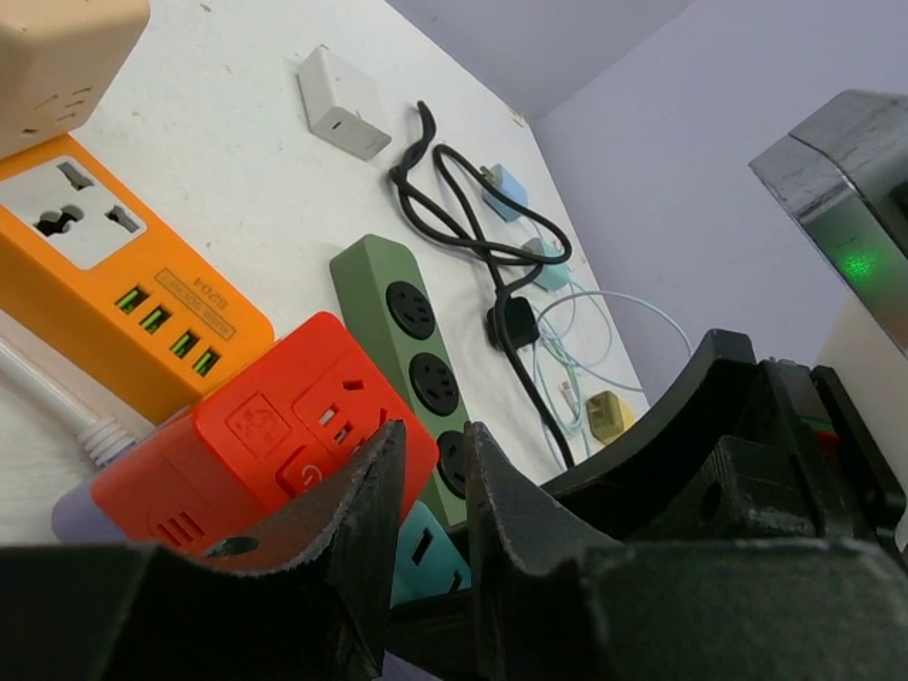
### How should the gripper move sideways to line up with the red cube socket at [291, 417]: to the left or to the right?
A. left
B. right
A. left

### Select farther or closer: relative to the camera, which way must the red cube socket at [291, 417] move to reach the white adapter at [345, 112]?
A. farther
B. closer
A. farther

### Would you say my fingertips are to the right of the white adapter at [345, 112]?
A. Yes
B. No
A. Yes

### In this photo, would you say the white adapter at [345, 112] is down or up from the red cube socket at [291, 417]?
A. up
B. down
A. up

